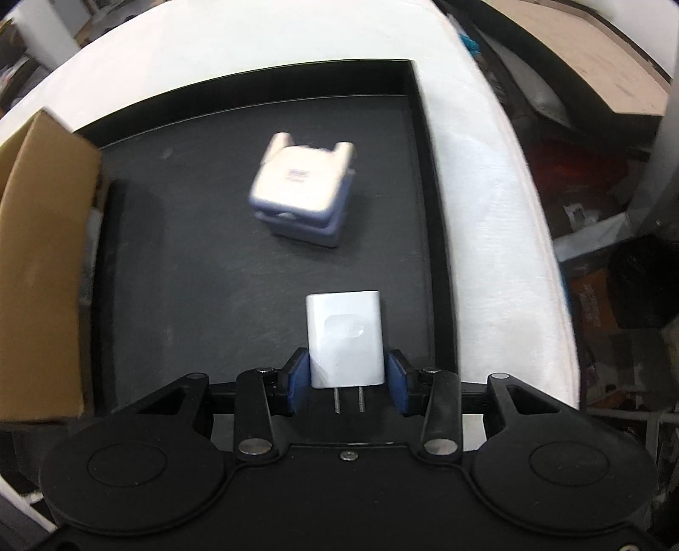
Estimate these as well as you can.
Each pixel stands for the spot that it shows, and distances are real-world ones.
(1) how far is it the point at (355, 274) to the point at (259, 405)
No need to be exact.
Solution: 11 cm
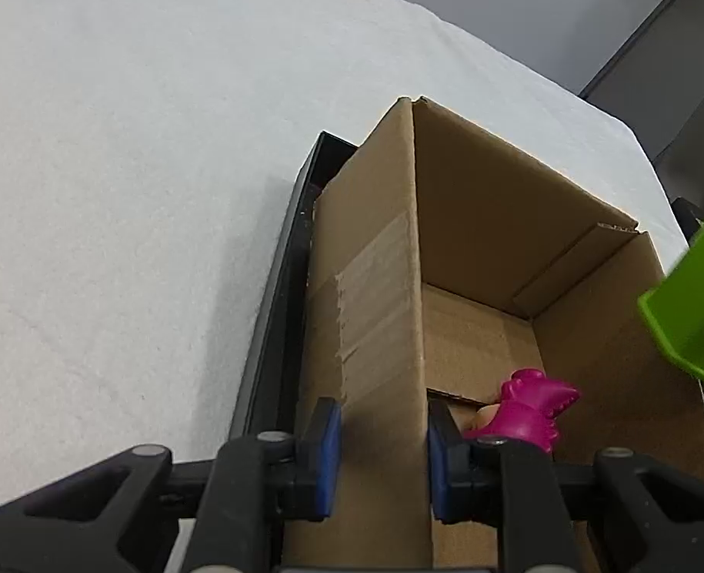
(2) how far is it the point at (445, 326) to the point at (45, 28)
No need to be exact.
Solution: 31 cm
